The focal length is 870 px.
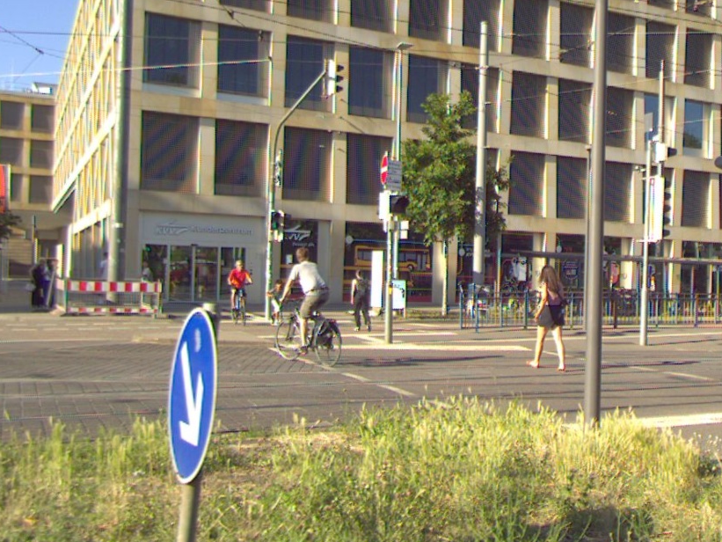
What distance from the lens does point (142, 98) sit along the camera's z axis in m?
35.3

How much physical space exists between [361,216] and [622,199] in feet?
48.2

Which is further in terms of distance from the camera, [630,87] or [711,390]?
[630,87]

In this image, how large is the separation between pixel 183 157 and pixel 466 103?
11.6 meters

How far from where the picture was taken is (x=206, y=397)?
10.3m

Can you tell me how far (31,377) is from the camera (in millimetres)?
12406

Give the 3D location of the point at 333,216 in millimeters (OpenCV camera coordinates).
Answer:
(-1091, -2298, 37962)

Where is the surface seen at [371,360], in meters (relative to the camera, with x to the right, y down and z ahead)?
(0.21, 1.42, 14.49)

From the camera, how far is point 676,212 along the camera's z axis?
45206mm

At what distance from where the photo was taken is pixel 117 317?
2558 cm

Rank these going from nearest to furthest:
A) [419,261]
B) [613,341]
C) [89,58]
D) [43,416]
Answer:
[43,416], [613,341], [419,261], [89,58]

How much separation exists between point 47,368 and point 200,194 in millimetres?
23325

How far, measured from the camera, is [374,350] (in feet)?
54.0

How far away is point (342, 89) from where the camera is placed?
125 feet

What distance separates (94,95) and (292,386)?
40.3 meters

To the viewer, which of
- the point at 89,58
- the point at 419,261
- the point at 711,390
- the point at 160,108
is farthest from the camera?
the point at 89,58

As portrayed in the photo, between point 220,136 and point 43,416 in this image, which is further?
point 220,136

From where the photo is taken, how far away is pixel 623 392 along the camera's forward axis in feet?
35.6

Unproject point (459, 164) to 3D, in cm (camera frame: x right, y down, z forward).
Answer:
(370, -382, 3202)

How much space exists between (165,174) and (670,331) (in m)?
22.2

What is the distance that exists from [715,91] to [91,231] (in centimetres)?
3438

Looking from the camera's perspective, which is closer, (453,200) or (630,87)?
(453,200)

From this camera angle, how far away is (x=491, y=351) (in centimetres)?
1653
